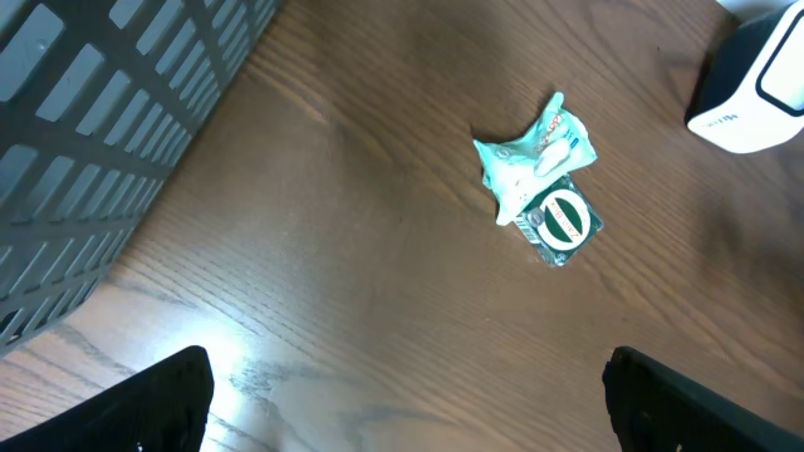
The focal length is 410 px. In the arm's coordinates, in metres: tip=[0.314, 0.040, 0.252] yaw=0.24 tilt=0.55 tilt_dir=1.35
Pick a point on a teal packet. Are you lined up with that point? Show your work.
Teal packet: pixel (559, 221)
Going straight down, the gripper lands at: (322, 275)
Gap right in the picture ≈ 0.211 m
Gap up in the picture ≈ 0.050 m
Picture right, in the arm's axes = (cos(yaw), sin(yaw)) = (cos(0.24), sin(0.24)) = (0.971, 0.238)
Picture up, in the arm's axes = (-sin(yaw), cos(yaw)) = (-0.238, 0.971)
Move = gap right * picture right + gap up * picture up = 0.211 * (0.971, 0.238) + 0.050 * (-0.238, 0.971) = (0.193, 0.099) m
Goal = tip + move = (0.314, 0.040) + (0.193, 0.099) = (0.507, 0.139) m
Length of the move = sqrt(0.193^2 + 0.099^2) = 0.217 m
Lined up (within 0.02 m)? 0.217 >= 0.02, so no
